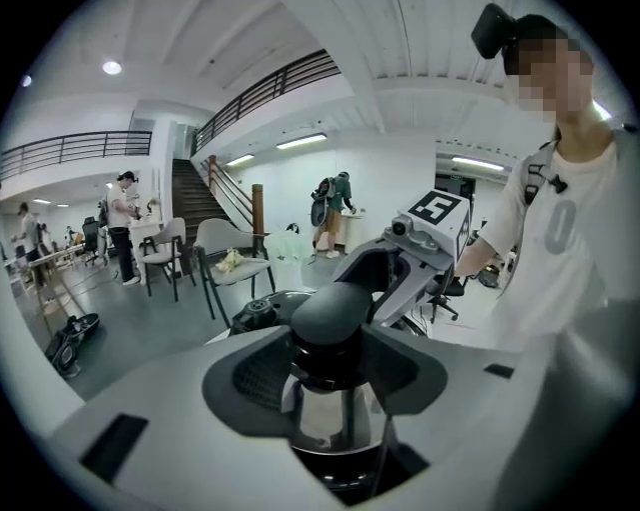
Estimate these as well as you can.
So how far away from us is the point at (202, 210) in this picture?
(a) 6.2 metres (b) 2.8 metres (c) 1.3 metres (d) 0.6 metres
b
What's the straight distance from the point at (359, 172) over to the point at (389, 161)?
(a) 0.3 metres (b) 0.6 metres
b
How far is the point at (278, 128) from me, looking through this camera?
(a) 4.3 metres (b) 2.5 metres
b
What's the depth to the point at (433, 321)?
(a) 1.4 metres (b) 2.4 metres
a
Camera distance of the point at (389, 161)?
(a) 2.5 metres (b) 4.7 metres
a
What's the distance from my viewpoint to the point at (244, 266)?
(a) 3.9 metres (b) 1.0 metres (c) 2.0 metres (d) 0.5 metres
b
